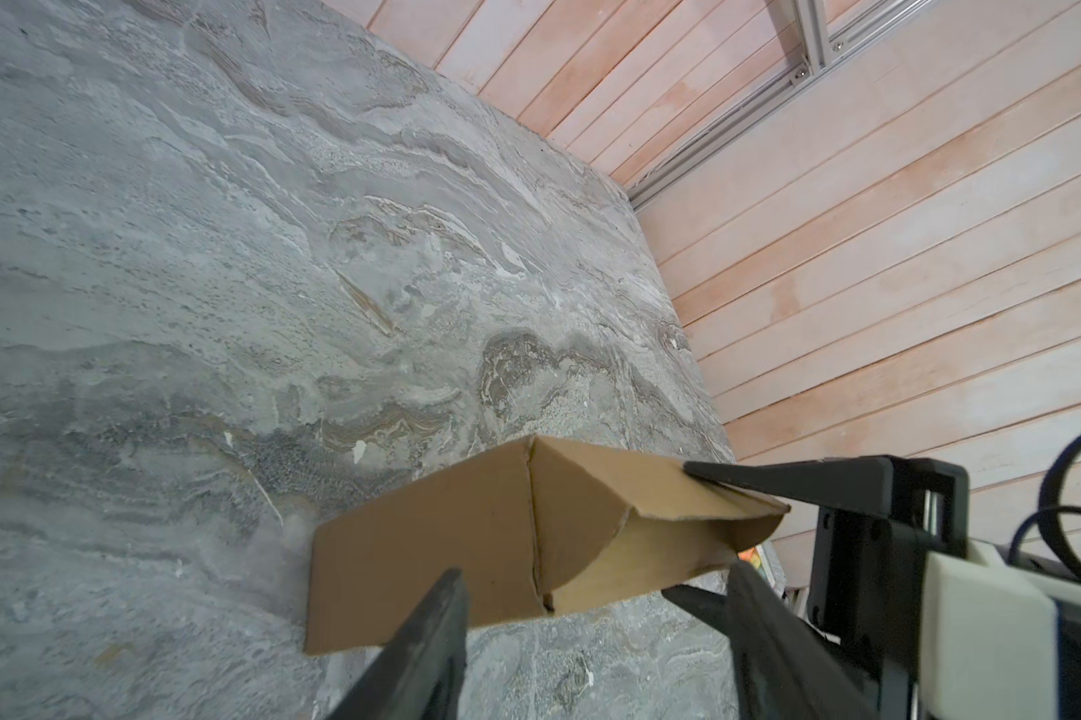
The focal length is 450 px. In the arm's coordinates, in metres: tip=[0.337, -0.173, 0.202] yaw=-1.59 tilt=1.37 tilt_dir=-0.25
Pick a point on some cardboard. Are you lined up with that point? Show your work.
Cardboard: pixel (571, 526)
Spot straight below the gripper: (250, 693)
Error right in the image ~ 0.019 m
Error up in the image ~ 0.024 m
Image right, in the arm's axes = (cos(yaw), sin(yaw)) = (cos(-1.59), sin(-1.59)) = (-0.019, -1.000)
Image up, in the arm's axes = (-sin(yaw), cos(yaw)) = (1.000, -0.019)
Move = error right * image right + error up * image up = 0.019 * (-0.019, -1.000) + 0.024 * (1.000, -0.019) = (0.024, -0.019) m
Goal = tip + move = (0.337, -0.173) + (0.024, -0.019) = (0.361, -0.192) m
Length of the move = sqrt(0.024**2 + (-0.019)**2) = 0.031 m
Lined up (within 0.02 m)? 0.031 >= 0.02, so no
